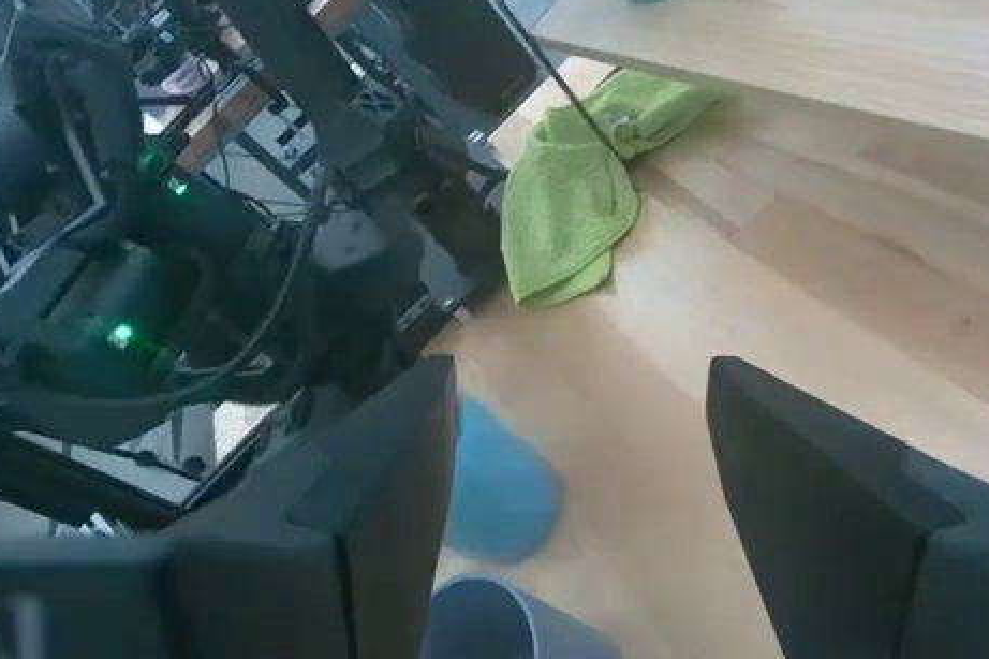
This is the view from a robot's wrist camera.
The gap from the gripper tips to the lime-green cloth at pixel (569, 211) is around 437 mm.
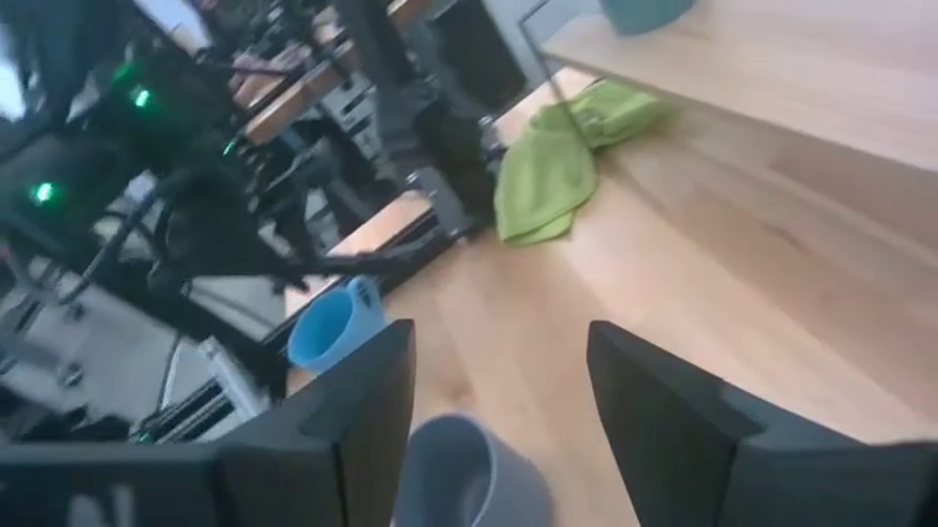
The gap from the gripper tips to the light blue mug at pixel (324, 328) is around 415 mm.
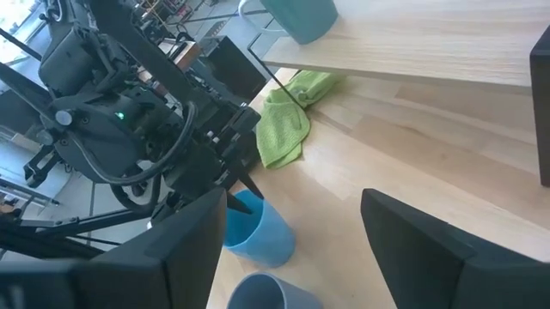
The gap from the gripper tips to the lime-green cloth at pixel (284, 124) is around 443 mm.
